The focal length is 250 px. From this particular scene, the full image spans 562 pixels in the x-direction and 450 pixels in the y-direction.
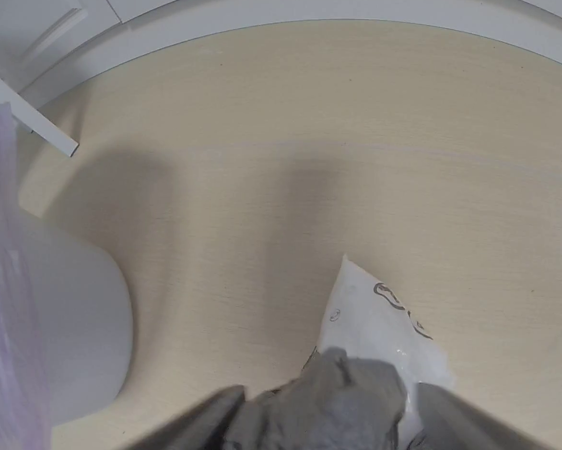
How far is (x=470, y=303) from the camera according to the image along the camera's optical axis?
0.150 meters

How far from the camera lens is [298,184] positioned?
0.740 ft

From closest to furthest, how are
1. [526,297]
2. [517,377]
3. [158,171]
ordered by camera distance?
1. [517,377]
2. [526,297]
3. [158,171]

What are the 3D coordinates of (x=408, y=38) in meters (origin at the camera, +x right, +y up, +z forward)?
(0.163, 0.268, 0.278)

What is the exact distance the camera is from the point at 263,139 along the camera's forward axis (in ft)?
0.844

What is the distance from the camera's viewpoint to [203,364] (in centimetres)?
18.7

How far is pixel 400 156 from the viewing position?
0.693ft

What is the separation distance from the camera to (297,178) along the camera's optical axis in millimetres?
228

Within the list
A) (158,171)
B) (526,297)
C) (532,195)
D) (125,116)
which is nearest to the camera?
(526,297)

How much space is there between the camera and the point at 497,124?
0.657 feet

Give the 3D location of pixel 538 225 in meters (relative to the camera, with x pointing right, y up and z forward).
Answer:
(0.231, 0.009, 0.153)

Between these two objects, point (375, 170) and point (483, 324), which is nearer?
point (483, 324)

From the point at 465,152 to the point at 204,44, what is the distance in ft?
1.396

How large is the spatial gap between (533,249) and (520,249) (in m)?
0.016

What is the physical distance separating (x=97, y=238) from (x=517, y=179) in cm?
46.3

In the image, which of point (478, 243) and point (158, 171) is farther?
point (158, 171)

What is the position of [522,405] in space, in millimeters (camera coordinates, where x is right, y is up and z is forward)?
(188, -138, 105)

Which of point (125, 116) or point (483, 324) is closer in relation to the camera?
point (483, 324)

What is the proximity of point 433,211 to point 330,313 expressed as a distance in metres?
0.125

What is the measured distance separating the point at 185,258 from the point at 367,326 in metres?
0.175

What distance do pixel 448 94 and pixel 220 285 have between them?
31.1 cm

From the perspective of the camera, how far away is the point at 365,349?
109mm

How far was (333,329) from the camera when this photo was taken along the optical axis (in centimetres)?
13.0
